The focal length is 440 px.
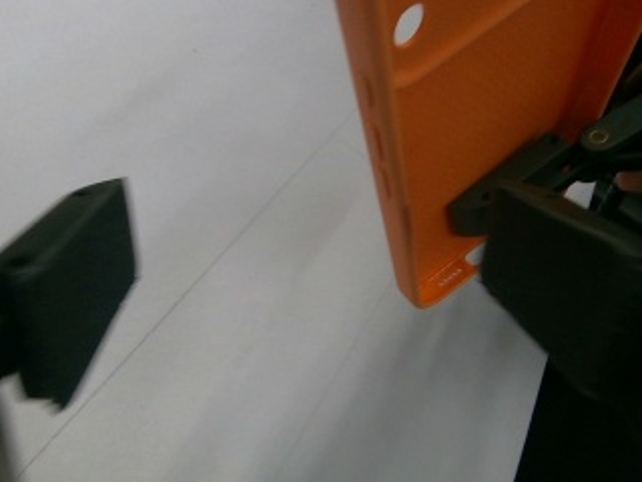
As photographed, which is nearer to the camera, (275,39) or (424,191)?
(424,191)

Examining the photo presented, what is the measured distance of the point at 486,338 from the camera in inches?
11.21

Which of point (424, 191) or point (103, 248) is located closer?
point (103, 248)

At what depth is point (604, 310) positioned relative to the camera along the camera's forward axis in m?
0.073

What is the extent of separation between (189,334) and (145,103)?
0.538 feet

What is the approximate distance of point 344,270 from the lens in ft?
0.899

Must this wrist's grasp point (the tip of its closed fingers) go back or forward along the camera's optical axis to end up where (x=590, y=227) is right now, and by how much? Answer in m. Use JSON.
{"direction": "back", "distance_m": 0.032}

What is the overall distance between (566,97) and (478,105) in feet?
0.186

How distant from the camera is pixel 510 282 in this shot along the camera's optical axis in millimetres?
93

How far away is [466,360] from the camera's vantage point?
0.271m

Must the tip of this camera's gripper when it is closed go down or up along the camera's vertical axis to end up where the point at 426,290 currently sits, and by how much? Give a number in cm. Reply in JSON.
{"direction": "down", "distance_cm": 2.4}

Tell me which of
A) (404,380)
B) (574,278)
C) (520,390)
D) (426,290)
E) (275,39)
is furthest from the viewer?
(275,39)

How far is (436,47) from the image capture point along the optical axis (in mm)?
94

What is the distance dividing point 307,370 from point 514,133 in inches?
6.15

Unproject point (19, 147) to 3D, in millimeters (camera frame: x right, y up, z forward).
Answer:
(-179, 55, 241)

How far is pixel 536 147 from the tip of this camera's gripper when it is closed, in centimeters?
8.3

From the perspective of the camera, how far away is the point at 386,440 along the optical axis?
23.1 centimetres

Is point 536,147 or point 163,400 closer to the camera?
point 536,147

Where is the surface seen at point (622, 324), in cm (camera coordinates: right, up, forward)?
(4.6, -1.3, 7.1)

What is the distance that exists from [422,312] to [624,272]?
212 mm

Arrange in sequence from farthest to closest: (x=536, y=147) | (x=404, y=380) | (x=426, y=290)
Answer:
(x=404, y=380), (x=426, y=290), (x=536, y=147)

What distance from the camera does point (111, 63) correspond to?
0.964 feet

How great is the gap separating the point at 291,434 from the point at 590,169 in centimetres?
17.1

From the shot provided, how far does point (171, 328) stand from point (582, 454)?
0.248 metres

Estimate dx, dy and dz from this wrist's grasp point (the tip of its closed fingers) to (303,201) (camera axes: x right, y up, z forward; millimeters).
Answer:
(-7, 21, 181)

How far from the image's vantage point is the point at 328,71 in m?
0.362

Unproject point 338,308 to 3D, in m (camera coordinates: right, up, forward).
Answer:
(0.009, -0.040, 0.260)
